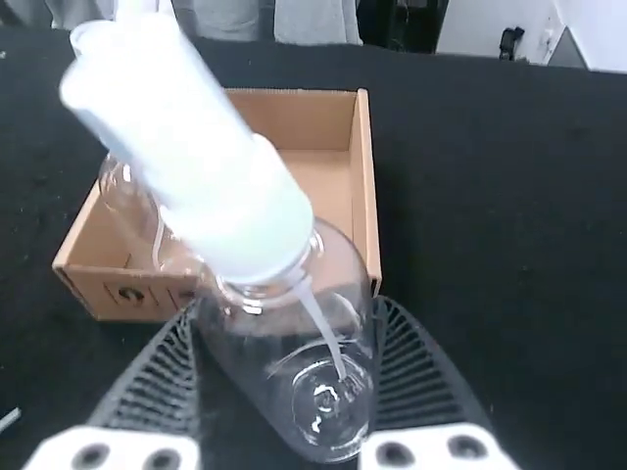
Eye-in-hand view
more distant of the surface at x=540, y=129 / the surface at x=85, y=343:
the surface at x=540, y=129
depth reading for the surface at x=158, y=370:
0.099 m
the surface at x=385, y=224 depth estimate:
0.277 m
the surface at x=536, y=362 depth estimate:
0.220 m
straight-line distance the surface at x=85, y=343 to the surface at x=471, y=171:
0.257 m
